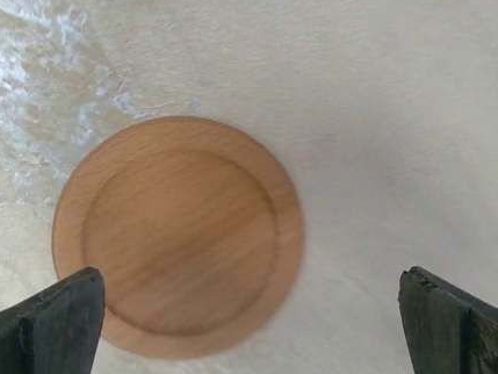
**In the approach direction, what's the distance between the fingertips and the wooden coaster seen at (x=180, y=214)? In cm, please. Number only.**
3.4

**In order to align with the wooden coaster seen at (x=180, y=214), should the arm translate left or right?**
left

